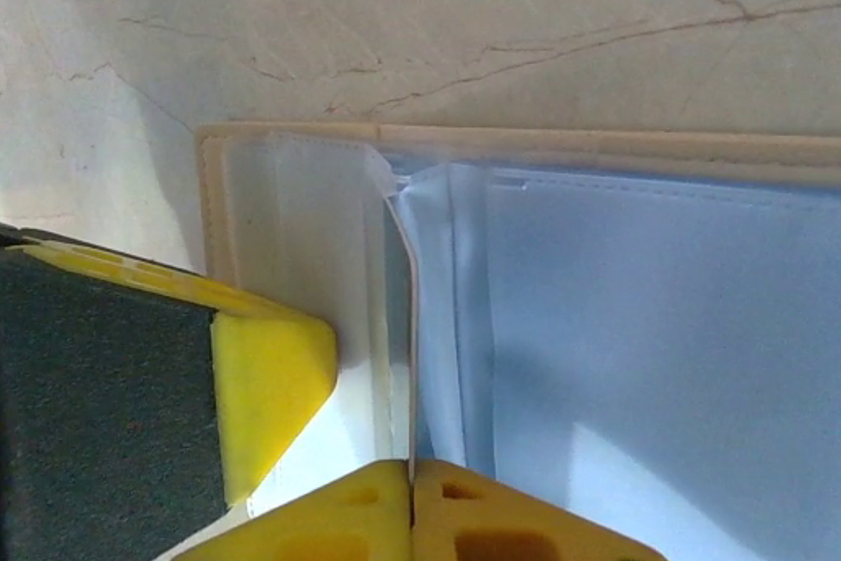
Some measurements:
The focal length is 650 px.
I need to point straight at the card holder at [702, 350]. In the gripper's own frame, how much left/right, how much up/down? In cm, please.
Go 4.0 centimetres right and 2.2 centimetres up.
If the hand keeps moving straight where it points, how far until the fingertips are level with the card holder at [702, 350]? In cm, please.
Close to 0.6 centimetres.
